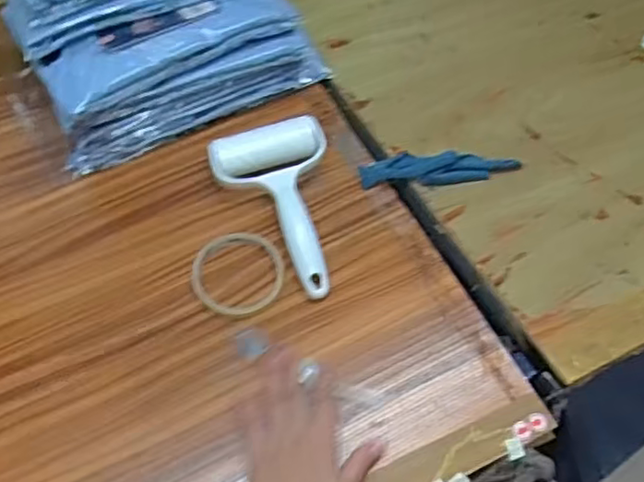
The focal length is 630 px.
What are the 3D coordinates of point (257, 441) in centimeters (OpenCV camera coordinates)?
(-5.0, 15.7, 48.6)

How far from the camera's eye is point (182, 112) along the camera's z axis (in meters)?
0.64

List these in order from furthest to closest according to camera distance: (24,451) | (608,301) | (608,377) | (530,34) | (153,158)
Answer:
(608,377), (530,34), (153,158), (608,301), (24,451)

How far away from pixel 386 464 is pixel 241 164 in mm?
307

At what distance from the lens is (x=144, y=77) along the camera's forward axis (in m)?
0.57

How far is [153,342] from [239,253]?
11.5cm

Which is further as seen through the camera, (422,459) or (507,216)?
(507,216)

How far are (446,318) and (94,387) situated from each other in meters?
0.32

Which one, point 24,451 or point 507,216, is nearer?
point 24,451

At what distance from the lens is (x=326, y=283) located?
571 mm

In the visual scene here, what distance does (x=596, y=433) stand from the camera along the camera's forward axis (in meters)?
1.15

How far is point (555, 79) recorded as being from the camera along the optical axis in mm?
730

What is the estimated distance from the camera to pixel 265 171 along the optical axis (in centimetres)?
61.8

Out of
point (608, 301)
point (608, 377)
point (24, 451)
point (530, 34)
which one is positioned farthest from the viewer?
point (608, 377)

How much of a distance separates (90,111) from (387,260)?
30.7cm

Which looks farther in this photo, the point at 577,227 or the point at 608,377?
the point at 608,377

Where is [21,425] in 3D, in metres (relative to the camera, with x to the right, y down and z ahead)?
(-0.258, 0.159, 0.521)

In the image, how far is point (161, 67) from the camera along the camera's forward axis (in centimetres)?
57.9

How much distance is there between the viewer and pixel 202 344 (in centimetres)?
55.8

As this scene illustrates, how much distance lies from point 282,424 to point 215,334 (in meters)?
0.11

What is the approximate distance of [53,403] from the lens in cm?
53.8

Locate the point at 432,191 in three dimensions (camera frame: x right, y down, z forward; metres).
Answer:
(0.108, -0.049, 0.629)

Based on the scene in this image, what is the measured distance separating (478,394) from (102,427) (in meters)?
0.32
